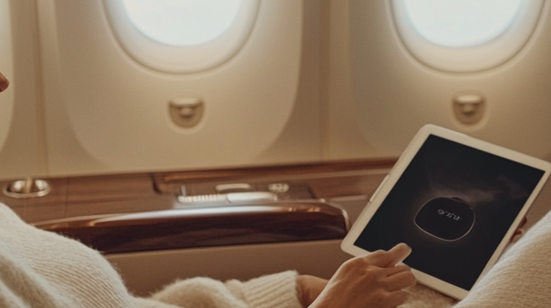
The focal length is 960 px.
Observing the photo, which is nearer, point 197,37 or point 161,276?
point 161,276

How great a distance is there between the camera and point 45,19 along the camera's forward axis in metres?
2.62

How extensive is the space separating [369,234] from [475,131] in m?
1.29

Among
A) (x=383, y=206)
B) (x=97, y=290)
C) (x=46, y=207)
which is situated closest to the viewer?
(x=97, y=290)

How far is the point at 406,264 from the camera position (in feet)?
5.41

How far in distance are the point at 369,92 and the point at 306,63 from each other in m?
0.21

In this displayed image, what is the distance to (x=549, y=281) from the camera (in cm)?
127

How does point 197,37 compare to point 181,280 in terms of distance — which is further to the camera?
point 197,37

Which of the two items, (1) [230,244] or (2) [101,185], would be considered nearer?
(1) [230,244]

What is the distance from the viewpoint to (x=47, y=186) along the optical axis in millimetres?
2640

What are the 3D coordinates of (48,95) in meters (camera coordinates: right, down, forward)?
(-0.62, -0.16, 2.68)

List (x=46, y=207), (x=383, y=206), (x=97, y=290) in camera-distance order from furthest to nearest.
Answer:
1. (x=46, y=207)
2. (x=383, y=206)
3. (x=97, y=290)

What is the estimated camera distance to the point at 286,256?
2.02m

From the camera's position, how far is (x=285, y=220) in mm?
2007

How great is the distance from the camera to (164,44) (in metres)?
2.76

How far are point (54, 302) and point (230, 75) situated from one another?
67.1 inches

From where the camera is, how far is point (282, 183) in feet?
8.63

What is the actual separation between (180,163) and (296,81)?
42cm

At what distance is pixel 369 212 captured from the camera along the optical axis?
5.78 feet

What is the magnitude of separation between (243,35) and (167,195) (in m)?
0.53

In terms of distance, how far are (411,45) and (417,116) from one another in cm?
21

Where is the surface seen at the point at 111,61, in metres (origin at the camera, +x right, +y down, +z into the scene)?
(-0.45, -0.26, 2.70)

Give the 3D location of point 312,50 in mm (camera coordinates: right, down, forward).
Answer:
(107, -297, 2772)
